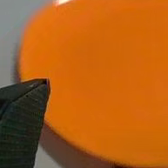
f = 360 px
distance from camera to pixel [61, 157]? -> Around 22.1 centimetres.
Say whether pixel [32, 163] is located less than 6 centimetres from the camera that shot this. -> No.
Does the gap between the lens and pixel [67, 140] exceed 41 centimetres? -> No.
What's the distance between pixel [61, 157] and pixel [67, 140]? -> Around 1.4 centimetres.
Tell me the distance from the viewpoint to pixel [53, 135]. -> Around 23.4 centimetres.
